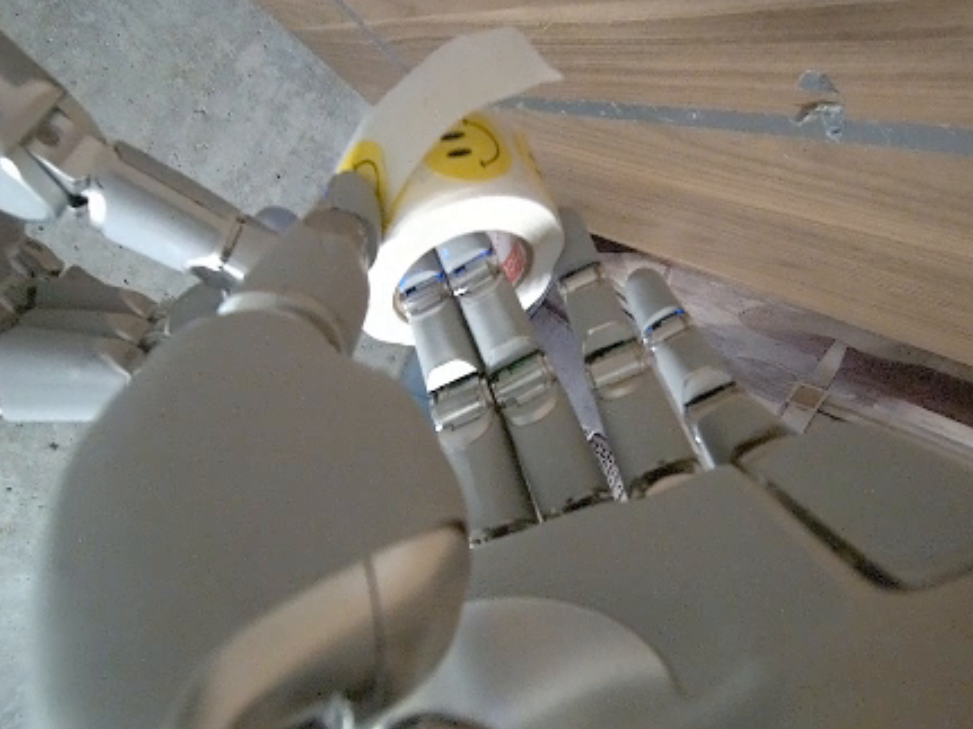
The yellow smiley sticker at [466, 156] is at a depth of 13.9cm.
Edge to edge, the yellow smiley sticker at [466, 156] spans 1.8cm.
